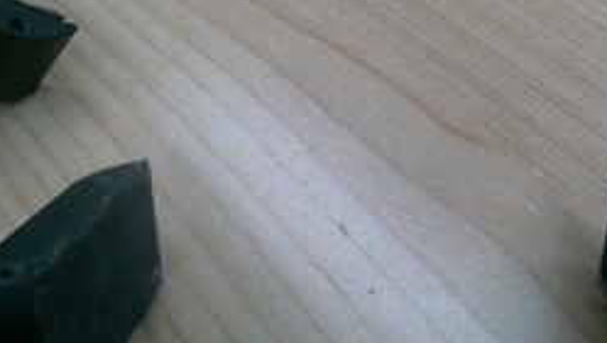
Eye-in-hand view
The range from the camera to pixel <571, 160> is 10.8 cm.
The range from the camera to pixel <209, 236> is 10.5 cm.
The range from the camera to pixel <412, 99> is 11.7 cm.
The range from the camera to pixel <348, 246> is 10.3 cm.
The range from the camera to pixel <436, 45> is 12.3 cm.
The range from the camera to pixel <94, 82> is 12.4 cm.
